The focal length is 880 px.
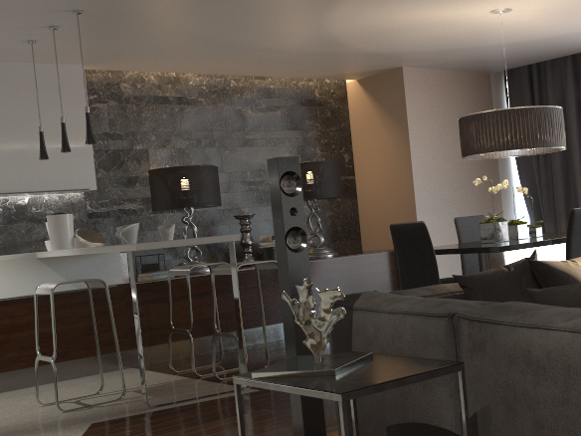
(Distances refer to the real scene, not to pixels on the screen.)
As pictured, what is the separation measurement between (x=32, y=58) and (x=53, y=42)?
0.59 meters

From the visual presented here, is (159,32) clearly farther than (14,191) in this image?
No

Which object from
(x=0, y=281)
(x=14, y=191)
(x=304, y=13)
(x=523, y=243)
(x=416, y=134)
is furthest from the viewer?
(x=416, y=134)

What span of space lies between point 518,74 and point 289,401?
18.6 feet

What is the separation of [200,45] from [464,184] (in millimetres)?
3322

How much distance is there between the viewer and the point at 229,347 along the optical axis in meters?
7.86

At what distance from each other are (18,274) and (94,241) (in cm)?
64

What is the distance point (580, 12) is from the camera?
6677 millimetres

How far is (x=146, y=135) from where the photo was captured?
832 centimetres

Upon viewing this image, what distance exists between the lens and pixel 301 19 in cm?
645

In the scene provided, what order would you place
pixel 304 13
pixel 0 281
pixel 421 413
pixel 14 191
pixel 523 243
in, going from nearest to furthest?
pixel 421 413 < pixel 523 243 < pixel 304 13 < pixel 0 281 < pixel 14 191

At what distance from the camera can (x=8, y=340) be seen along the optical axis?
6.91 meters

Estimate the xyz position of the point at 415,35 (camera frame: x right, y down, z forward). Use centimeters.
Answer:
(103, -151, 722)

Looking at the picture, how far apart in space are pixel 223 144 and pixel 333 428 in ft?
15.6

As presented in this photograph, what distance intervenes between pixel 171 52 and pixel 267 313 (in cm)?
239

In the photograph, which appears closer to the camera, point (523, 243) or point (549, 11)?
point (523, 243)

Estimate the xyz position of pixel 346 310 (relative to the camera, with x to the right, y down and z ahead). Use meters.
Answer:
(0.23, 0.38, 3.66)

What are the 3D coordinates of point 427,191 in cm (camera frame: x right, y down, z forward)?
(137, -27, 877)

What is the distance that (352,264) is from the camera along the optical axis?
8545 mm

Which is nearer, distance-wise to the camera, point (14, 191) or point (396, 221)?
point (14, 191)

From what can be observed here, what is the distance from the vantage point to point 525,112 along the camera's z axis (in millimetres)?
6090

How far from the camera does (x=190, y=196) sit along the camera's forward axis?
7828 mm

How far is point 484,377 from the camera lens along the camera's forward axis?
2668 mm
